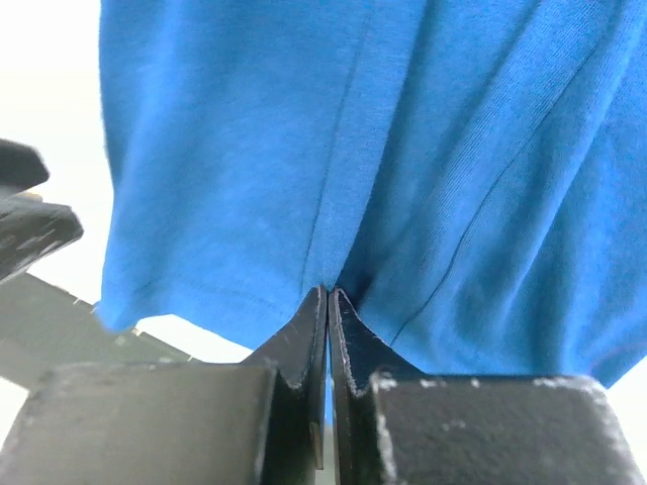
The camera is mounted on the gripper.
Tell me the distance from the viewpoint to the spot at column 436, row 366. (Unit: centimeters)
~16.0 cm.
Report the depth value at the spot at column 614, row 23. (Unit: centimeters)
~9.9 cm.
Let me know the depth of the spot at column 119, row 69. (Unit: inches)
~5.4 in.
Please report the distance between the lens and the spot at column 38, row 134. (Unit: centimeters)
~16.6 cm.
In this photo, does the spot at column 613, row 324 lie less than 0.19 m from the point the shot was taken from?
Yes.
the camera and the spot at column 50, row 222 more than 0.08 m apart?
Yes.
